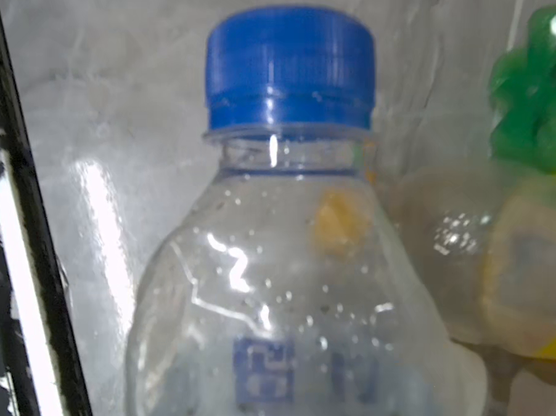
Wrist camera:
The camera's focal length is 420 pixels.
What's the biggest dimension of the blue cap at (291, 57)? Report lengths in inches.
1.2 inches
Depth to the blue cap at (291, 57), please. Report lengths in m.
0.071 metres
